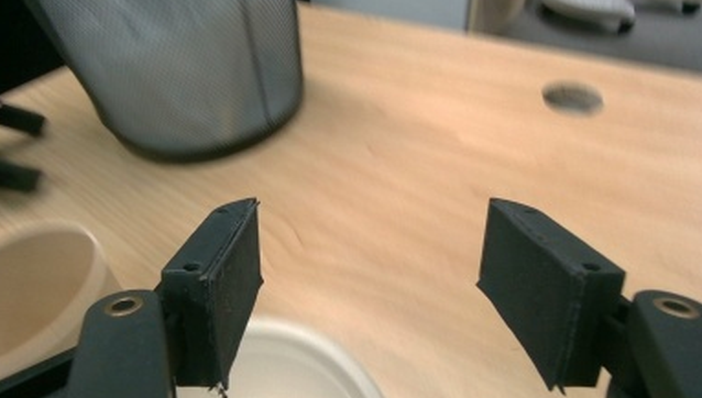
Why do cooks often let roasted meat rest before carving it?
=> Resting helps the meat hold on to its juices when it is cut.
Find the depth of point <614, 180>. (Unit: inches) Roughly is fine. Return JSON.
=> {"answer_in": 12}
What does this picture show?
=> An open two-fingered gripper is held over a light wooden table with a dark mesh container and some pale dishes on it.
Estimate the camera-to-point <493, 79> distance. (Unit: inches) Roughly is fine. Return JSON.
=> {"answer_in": 16}
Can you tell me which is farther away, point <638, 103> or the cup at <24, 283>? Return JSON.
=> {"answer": "point <638, 103>"}
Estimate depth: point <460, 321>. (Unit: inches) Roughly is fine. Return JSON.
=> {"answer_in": 9}
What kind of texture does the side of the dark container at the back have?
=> A fine mesh
